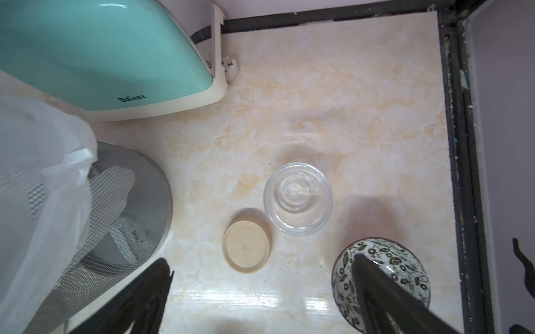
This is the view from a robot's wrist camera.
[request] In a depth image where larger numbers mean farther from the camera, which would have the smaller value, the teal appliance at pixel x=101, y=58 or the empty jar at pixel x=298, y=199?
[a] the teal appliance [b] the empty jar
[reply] a
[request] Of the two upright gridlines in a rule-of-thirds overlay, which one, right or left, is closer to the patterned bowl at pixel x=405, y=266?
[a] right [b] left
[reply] a
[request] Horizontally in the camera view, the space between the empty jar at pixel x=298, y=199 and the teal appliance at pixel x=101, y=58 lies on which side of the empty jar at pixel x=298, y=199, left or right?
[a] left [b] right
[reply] a
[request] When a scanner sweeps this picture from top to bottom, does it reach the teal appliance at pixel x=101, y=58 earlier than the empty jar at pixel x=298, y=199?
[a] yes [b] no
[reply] a
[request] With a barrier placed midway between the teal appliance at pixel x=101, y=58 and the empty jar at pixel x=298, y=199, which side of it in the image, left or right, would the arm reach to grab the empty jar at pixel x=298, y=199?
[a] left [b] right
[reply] b
